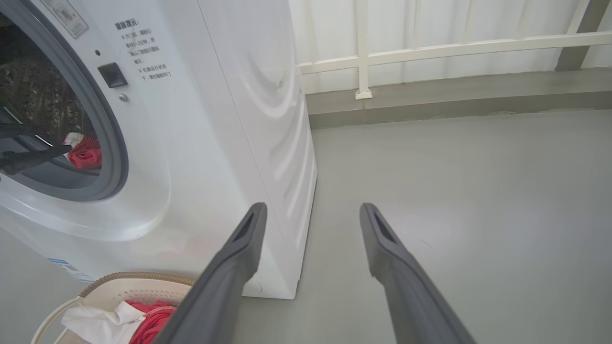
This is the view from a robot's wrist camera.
- nearest to cam (the surface at column 308, row 71|the surface at column 343, row 265): the surface at column 343, row 265
- deeper of the surface at column 538, row 257 and the surface at column 402, row 166: the surface at column 402, row 166
- the surface at column 200, row 256 distance to camera: 415 mm
- the surface at column 371, row 13 z distance from camera: 1008 mm
- the surface at column 104, row 234 depth: 429 mm
- measured distance the surface at column 343, row 265 to the surface at column 308, row 71: 956 mm
